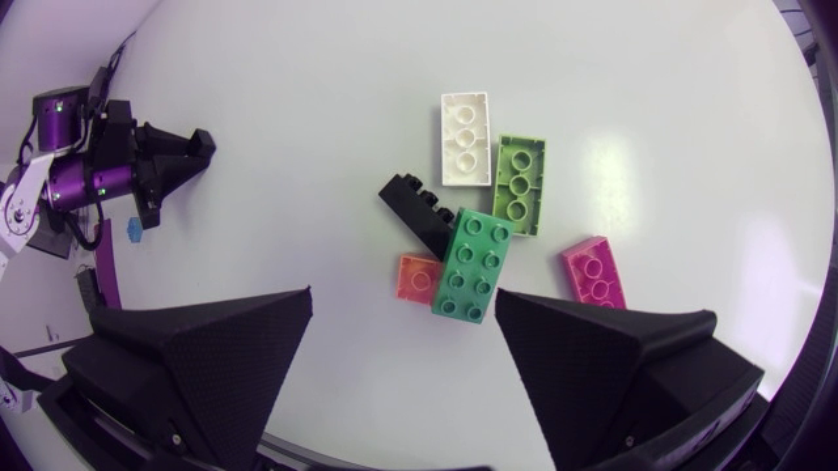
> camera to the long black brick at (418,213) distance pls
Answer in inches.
Roughly 7.3 inches from the viewpoint.
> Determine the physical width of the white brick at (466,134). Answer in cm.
Just about 3.2 centimeters.
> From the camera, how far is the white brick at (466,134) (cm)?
The camera is 18.6 centimeters from the white brick at (466,134).
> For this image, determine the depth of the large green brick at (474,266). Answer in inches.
I'd estimate 6.4 inches.
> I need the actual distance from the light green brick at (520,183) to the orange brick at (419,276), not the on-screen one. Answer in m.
Around 0.091 meters.
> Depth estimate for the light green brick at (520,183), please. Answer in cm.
About 18.3 centimeters.
